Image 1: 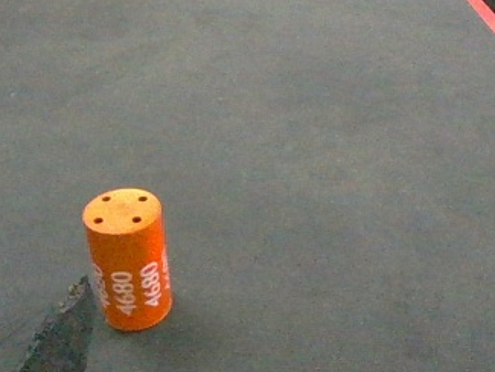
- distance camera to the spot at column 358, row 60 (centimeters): 80.8
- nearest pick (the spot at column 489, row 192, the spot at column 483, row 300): spot at column 483, row 300
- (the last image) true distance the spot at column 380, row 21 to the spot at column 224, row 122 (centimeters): 42.6
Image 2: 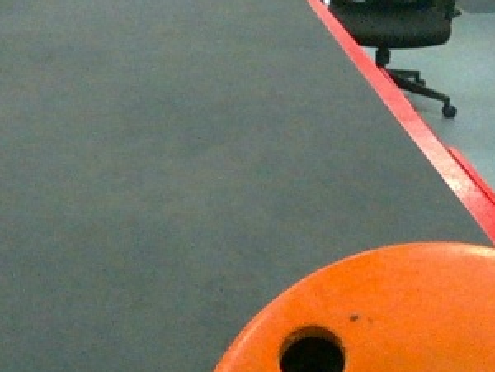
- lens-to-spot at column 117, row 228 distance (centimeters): 56.8
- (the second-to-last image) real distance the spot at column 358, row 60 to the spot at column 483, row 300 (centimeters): 46.4
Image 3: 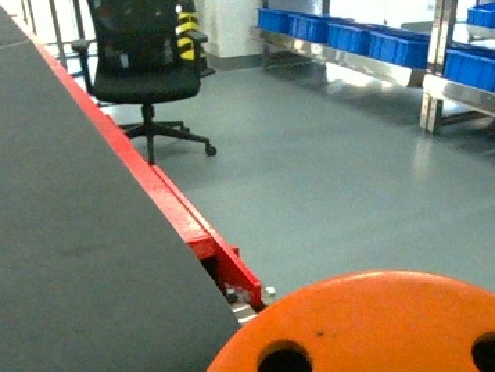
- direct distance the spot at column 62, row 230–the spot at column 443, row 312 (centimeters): 58.9
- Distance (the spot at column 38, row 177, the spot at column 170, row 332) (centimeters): 39.0
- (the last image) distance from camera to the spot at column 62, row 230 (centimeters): 61.8
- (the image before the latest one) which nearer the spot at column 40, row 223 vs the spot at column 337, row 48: spot at column 40, row 223
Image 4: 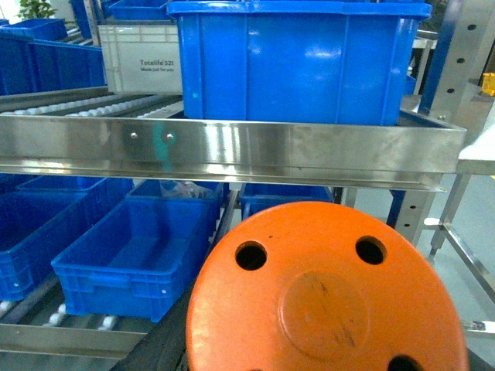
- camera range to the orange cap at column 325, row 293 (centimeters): 7.6
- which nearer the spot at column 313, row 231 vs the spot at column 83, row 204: spot at column 313, row 231
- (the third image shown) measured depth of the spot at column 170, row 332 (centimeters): 46.2
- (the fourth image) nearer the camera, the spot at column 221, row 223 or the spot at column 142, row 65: spot at column 142, row 65
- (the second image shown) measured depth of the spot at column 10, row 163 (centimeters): 69.4
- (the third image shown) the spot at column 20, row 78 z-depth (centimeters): 125.2
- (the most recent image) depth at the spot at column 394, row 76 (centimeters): 43.3
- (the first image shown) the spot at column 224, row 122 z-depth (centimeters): 64.8
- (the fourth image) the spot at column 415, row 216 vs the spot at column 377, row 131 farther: spot at column 415, row 216
